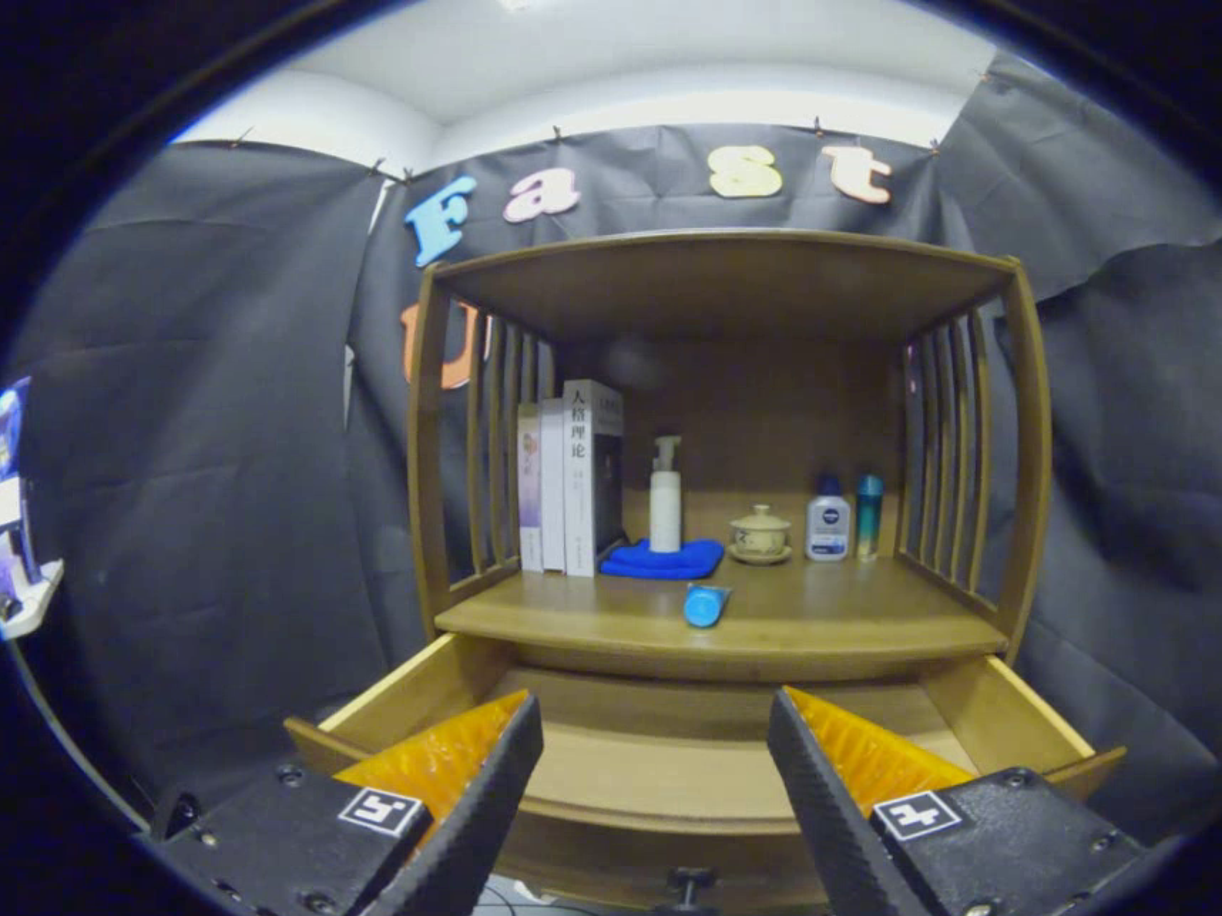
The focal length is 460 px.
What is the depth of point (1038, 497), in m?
0.282
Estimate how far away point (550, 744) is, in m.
0.367
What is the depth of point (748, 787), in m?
0.313
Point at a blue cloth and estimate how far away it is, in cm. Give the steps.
Pixel: (690, 564)
Edges: (606, 559), (721, 559)
Apparent size = 721 - 606 = 115 px
Real size ~ 15.1 cm
Distance = focal length * real size / apparent size = 460 * 15.1 / 115 = 60.4 cm
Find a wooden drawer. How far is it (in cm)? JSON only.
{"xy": [658, 795], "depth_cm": 30.5}
